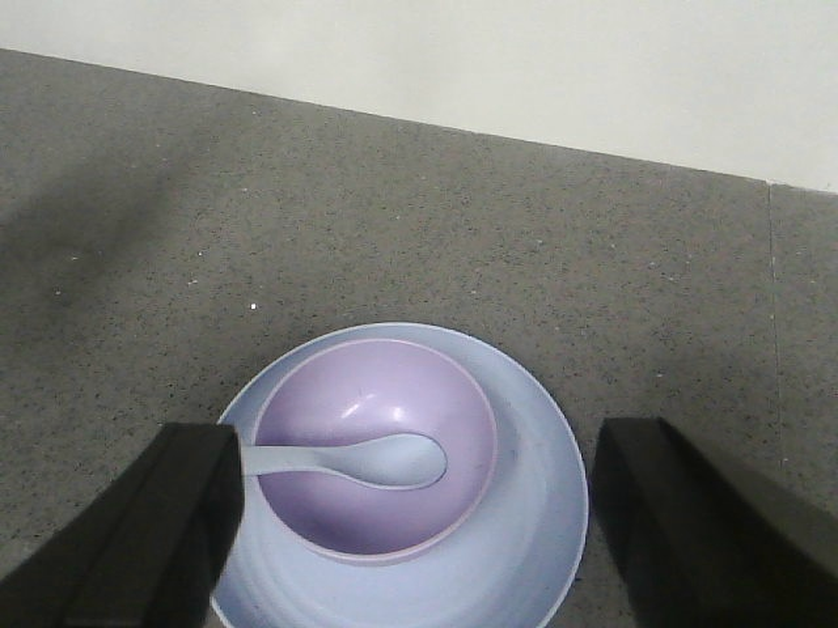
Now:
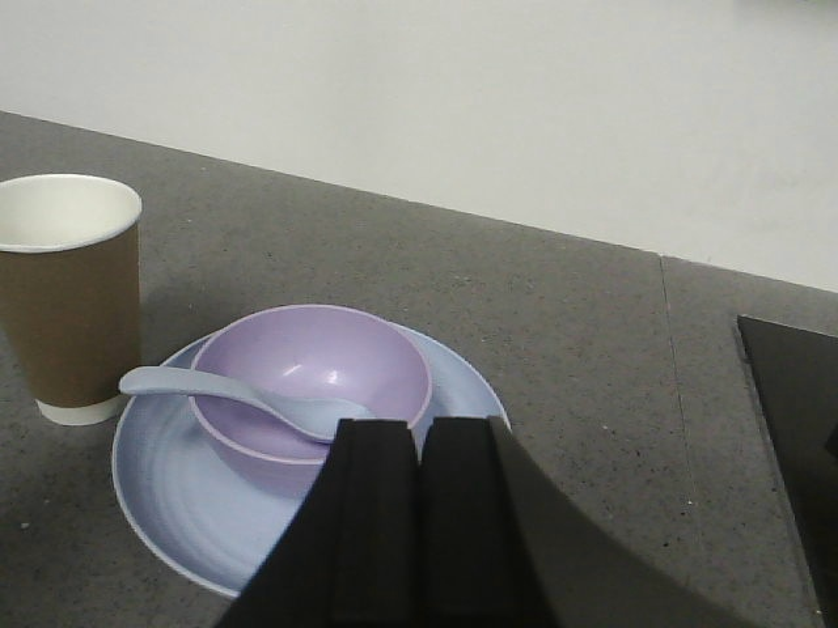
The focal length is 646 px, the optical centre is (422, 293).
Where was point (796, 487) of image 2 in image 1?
out of view
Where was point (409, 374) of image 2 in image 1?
[474, 415]
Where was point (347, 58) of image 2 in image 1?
out of view
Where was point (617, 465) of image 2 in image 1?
hidden
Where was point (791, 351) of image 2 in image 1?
out of view
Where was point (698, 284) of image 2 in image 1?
[813, 224]
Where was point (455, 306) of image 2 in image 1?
[526, 284]
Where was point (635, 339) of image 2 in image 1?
[732, 313]
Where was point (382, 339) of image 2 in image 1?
[445, 373]
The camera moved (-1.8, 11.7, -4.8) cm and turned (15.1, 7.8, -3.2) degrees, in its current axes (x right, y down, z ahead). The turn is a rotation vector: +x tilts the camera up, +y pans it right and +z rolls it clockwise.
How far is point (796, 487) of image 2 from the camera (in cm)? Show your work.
Match in image 1: out of view, so can't triangulate
Depth ≈ 40.9 cm
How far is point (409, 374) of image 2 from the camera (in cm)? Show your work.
Match in image 1: (474, 415)
Lens distortion: small
With the camera's turn undone = (474, 415) rotated by (-15.1, -7.8, 3.2) degrees = (374, 606)
Disparity in y = 606 - 374 = 232 px
Pixels from centre = 606 - 293 = 313 px
Depth = (focal length × move down - pixels from centre × move ahead) / disparity = (646 × 11.7 - 313 × (-4.8)) / 232 = (7558.2 - (-1502.4)) / 232 = 9060.6 / 232 = 39.1 cm
